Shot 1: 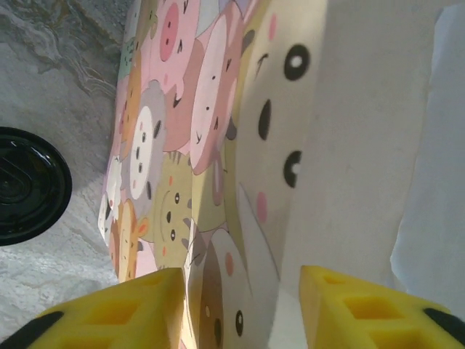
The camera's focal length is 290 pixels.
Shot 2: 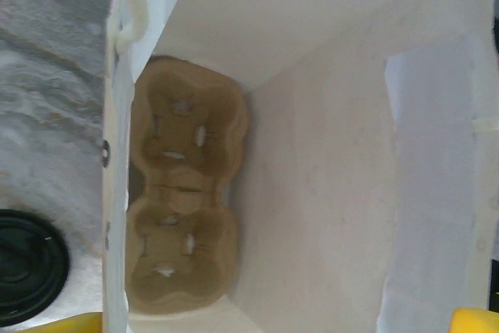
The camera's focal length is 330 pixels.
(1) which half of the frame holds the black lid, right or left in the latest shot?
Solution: Left
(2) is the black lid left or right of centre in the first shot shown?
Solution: Left
